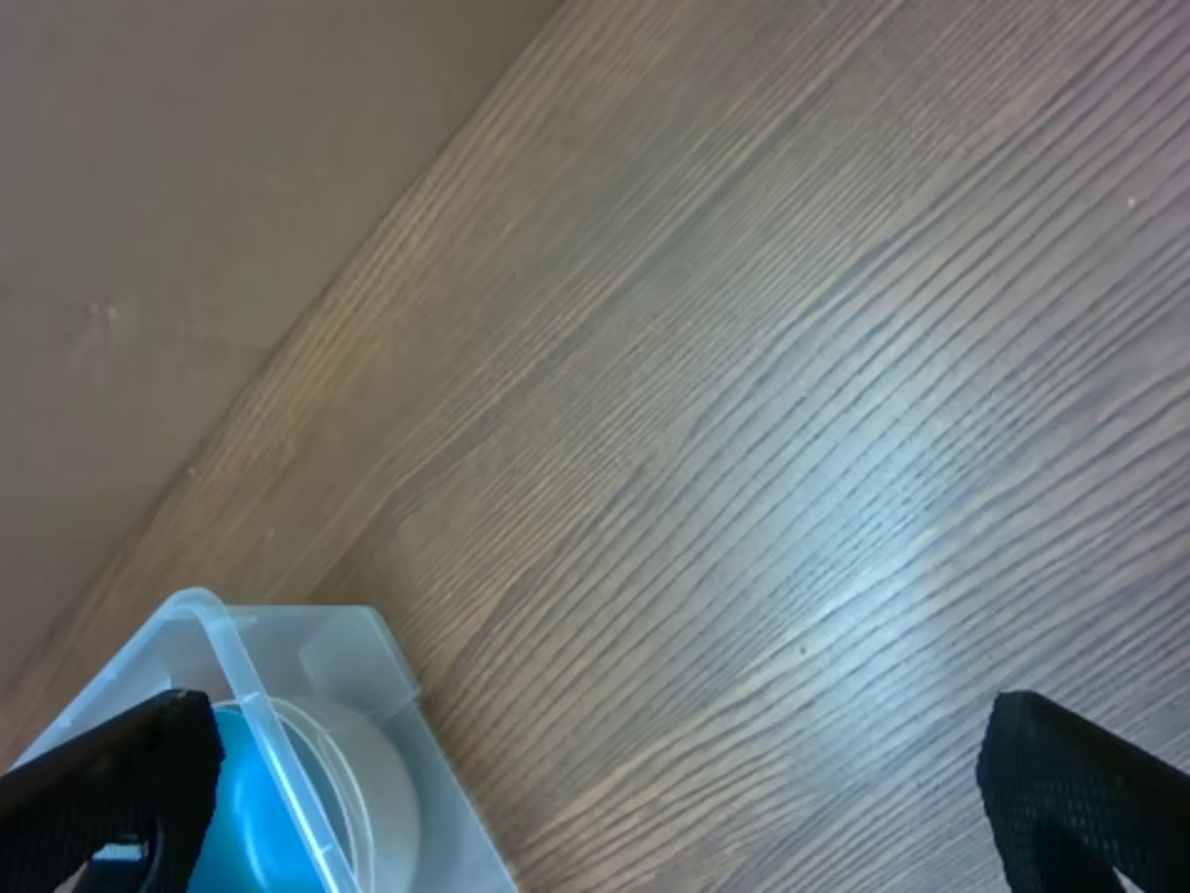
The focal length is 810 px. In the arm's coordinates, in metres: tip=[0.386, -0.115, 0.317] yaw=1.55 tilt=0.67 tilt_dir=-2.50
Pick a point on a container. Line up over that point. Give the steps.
Container: pixel (301, 668)
Where the gripper would land: (885, 566)
Error right in the picture ≈ -0.333 m
Error up in the picture ≈ -0.070 m
Picture right, in the arm's axes = (cos(yaw), sin(yaw)) = (cos(1.55), sin(1.55)) = (0.021, 1.000)
Picture up, in the arm's axes = (-sin(yaw), cos(yaw)) = (-1.000, 0.021)
Move = error right × picture right + error up × picture up = -0.333 × (0.021, 1.000) + (-0.070) × (-1.000, 0.021) = (0.063, -0.334) m
New position = tip + move = (0.386, -0.115) + (0.063, -0.334) = (0.449, -0.449) m
Length of the move = √(0.063² + (-0.334)²) = 0.340 m
Lined up already (within 0.02 m)? 0.340 ≥ 0.02, so no
